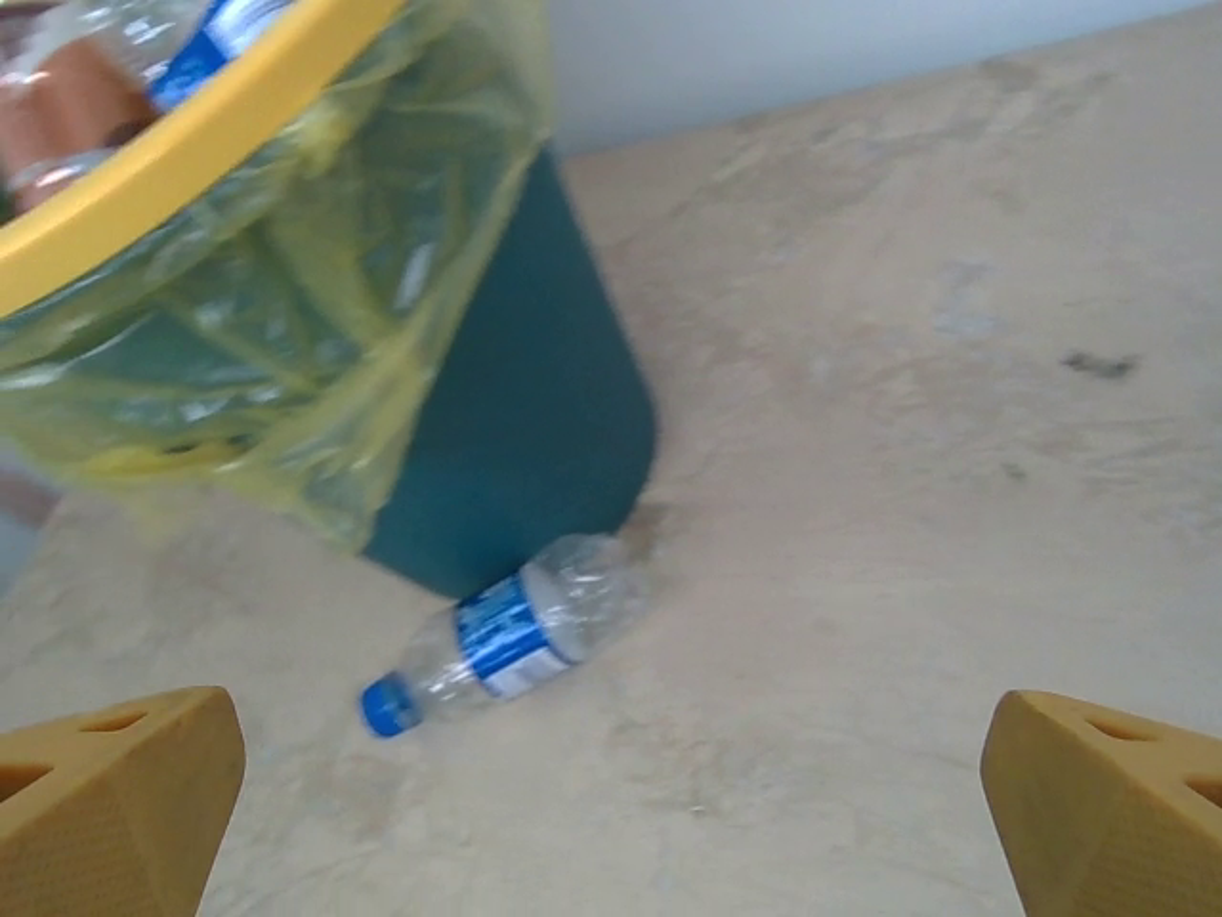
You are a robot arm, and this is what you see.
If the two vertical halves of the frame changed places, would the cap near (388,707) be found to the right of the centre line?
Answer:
yes
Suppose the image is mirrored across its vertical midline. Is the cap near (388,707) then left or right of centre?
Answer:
right
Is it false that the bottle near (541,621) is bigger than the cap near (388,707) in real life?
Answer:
no
